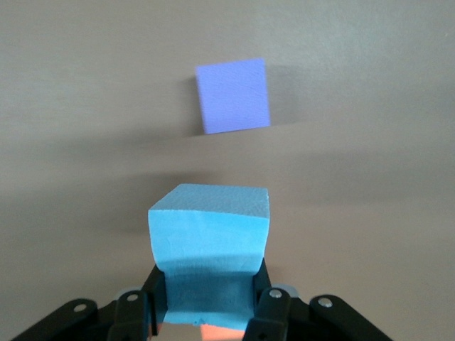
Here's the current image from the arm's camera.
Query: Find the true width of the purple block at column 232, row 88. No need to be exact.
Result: 6 cm
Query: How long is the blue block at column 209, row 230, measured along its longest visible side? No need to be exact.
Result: 8 cm
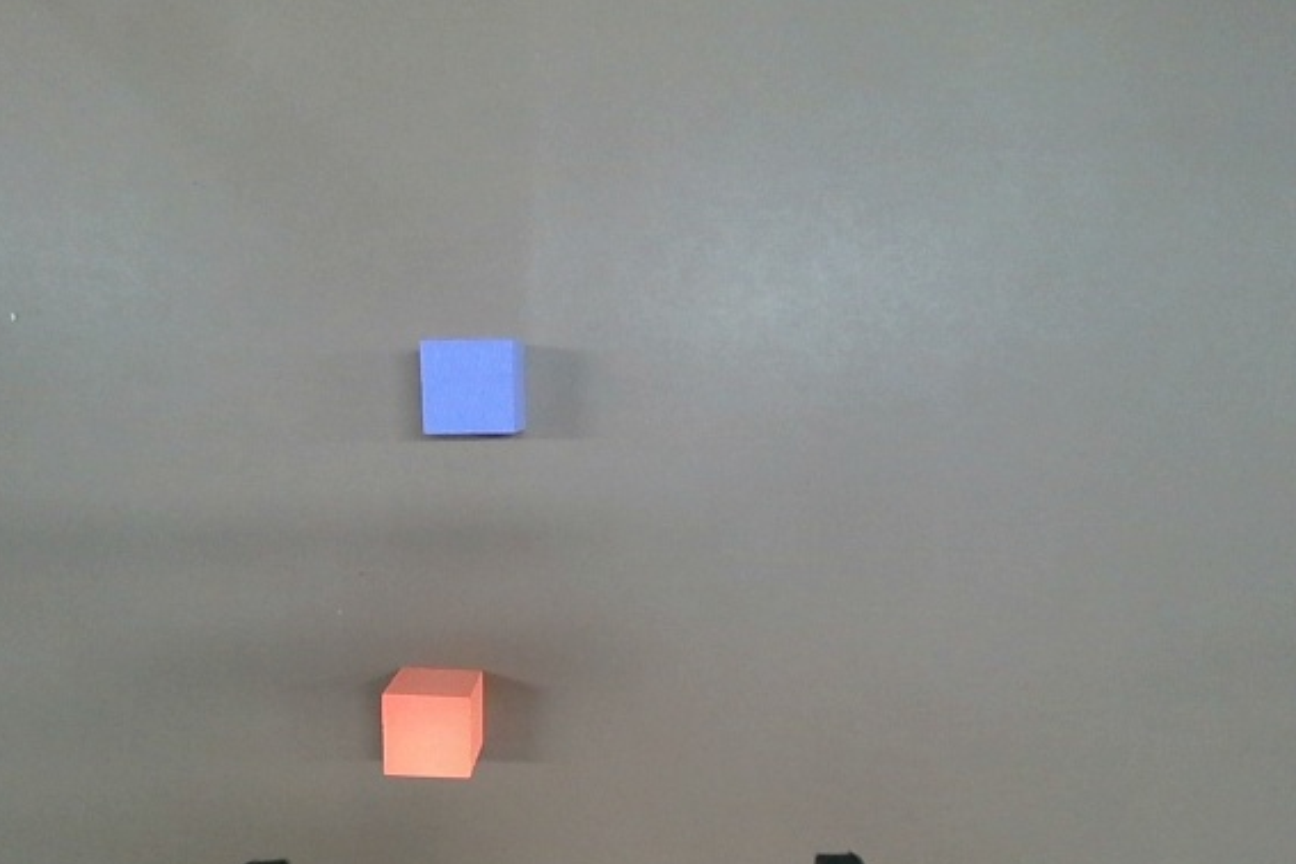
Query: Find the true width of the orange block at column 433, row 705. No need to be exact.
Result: 7 cm
